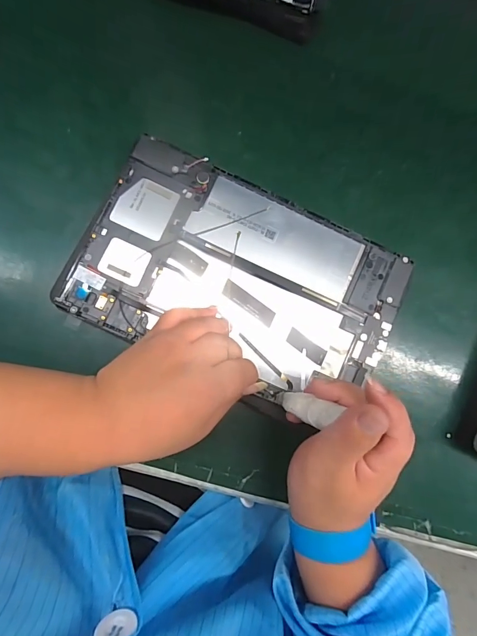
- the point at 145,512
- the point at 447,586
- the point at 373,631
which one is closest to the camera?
the point at 373,631

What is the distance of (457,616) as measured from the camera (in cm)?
101.4

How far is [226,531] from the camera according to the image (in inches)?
10.77

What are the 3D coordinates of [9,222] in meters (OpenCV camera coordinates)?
(-0.186, -0.078, 0.294)

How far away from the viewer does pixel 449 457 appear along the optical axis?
31.4cm

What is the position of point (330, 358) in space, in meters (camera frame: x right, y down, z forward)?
(0.072, 0.032, 0.284)

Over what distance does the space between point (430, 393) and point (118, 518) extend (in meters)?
0.264

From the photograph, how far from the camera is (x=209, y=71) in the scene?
1.069ft

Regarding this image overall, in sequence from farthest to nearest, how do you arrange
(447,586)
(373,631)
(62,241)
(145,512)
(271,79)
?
(447,586), (271,79), (62,241), (145,512), (373,631)

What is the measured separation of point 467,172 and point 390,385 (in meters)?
0.208

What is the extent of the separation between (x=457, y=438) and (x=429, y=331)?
9.6 cm

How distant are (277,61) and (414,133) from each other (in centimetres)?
14.3

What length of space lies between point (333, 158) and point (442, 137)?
0.106 metres

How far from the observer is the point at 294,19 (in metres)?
0.320

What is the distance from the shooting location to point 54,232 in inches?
11.79

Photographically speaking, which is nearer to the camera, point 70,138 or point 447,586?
point 70,138

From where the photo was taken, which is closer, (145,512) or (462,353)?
(145,512)

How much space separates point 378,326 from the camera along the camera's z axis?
28.7 centimetres

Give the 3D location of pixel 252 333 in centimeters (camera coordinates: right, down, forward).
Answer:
(1.1, 1.2, 28.0)

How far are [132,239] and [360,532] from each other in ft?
0.843

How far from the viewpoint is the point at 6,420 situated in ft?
0.652

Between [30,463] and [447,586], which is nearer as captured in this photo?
[30,463]

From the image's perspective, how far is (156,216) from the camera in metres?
0.279
